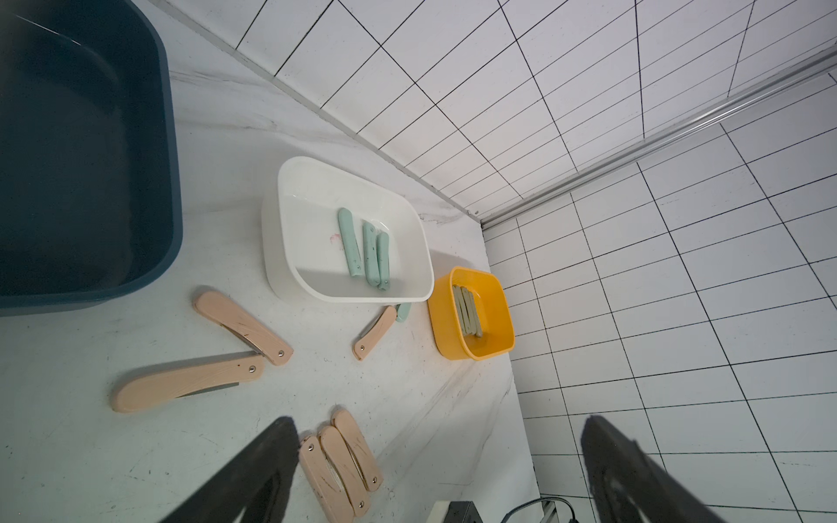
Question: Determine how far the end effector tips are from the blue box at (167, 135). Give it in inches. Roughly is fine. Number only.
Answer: 11

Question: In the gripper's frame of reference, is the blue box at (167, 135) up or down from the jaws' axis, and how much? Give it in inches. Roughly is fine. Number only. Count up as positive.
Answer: 3

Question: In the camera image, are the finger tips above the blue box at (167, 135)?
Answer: no

